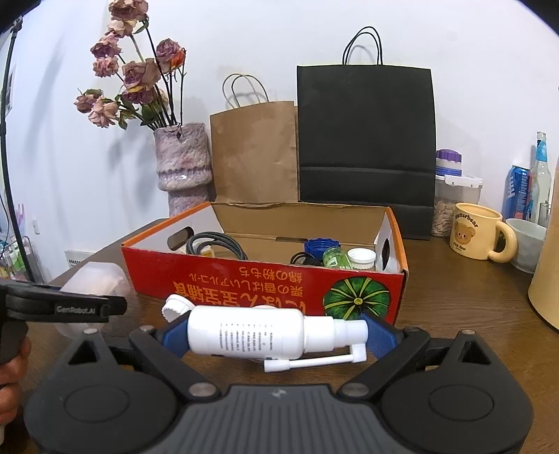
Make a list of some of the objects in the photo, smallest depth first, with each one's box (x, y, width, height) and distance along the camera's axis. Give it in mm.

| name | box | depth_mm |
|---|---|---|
| green glass jar | [323, 247, 30, 23] | 319 |
| yellow bear mug | [450, 203, 68, 60] | 331 |
| coiled black cable | [290, 251, 33, 15] | 358 |
| coiled black cable | [186, 232, 62, 28] | 385 |
| black paper bag | [297, 36, 139, 203] | 401 |
| red cardboard box | [122, 202, 286, 121] | 470 |
| brown paper bag | [210, 74, 89, 129] | 511 |
| pink stone vase | [154, 123, 58, 94] | 513 |

